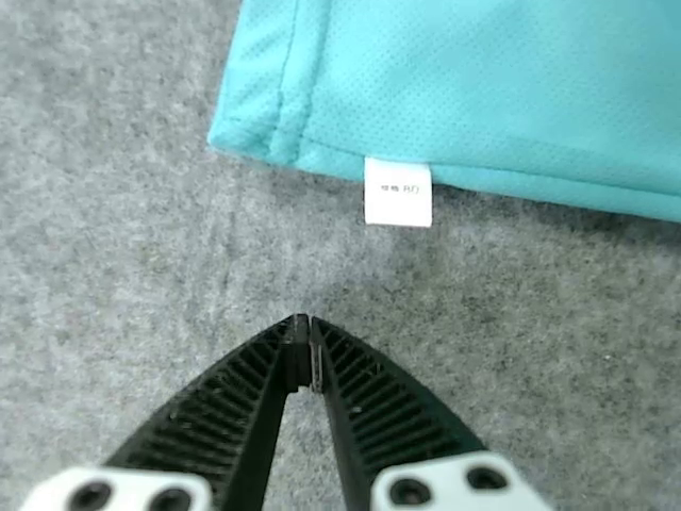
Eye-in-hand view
The spot at (27, 83) is how far from the camera (inches)? Reply in plain English. Answer: Somewhere near 5.3 inches.
Tell me the distance between the camera and the spot at (530, 137). (Unit: inches) Reply in plain English. Answer: Roughly 4.4 inches from the viewpoint.
Is the spot at (400, 26) or is the spot at (445, 451) the farther one from the camera? Reply in plain English. Answer: Farther: the spot at (400, 26)
